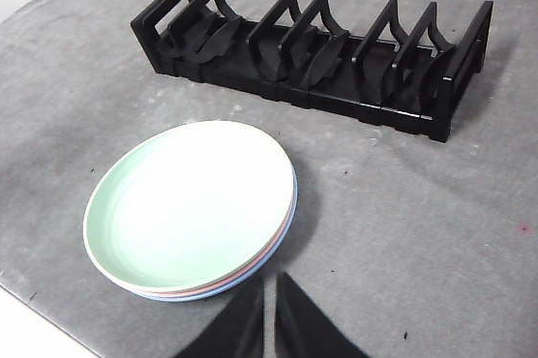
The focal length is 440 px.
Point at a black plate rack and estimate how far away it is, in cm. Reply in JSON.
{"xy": [422, 89], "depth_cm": 44.3}
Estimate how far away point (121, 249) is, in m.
0.418
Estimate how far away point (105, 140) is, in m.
0.549
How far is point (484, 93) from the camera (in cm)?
45.1
